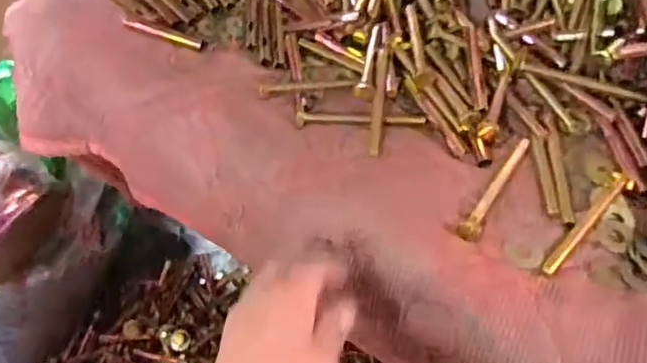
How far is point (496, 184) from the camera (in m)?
0.418
